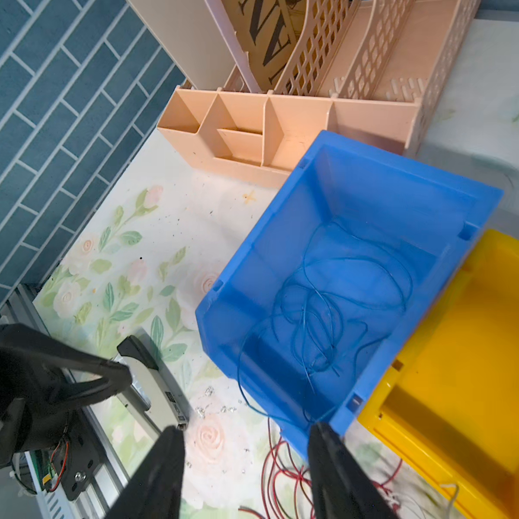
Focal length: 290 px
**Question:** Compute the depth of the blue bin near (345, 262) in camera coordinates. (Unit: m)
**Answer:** About 0.341 metres.

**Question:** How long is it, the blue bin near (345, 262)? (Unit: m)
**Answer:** About 0.240 metres.

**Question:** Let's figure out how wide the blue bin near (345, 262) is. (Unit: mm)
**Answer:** About 148 millimetres.

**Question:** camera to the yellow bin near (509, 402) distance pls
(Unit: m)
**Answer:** About 0.249 metres.

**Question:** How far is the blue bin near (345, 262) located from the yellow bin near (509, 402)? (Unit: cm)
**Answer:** About 18.1 centimetres.

